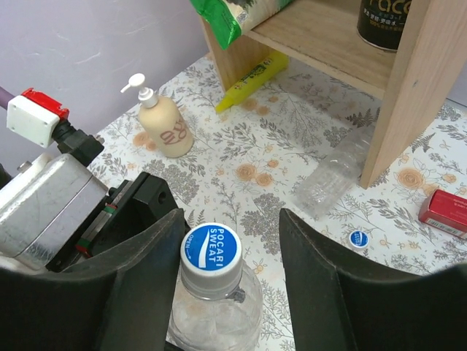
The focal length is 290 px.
Cutting a taut straight cable from the camera to each object, which object, the cap at pixel (211, 246) or the bottle at pixel (161, 120), gets the longer cable?
Answer: The bottle.
From the camera's view, to which side is the bottle at pixel (161, 120) displaced from the gripper, left or right?
Answer: Left.
If the camera moved only as far as the cap at pixel (211, 246) is away, would it still fall short of the bottle at pixel (161, 120)?
Answer: Yes.
